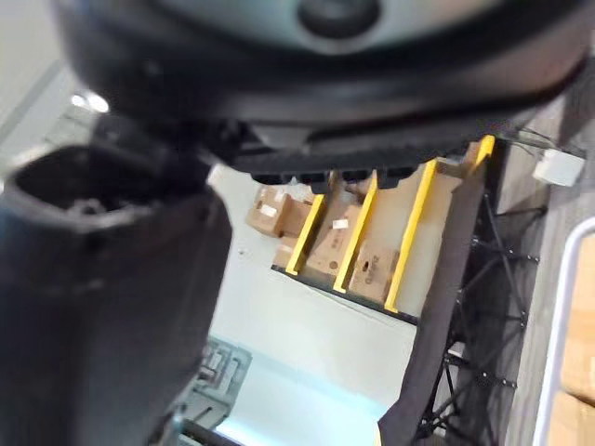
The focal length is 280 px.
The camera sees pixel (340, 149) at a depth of three inches.
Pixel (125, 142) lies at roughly two inches from the camera.
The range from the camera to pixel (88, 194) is two inches.
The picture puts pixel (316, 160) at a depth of three inches.
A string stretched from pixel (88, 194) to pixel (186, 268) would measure one inch.
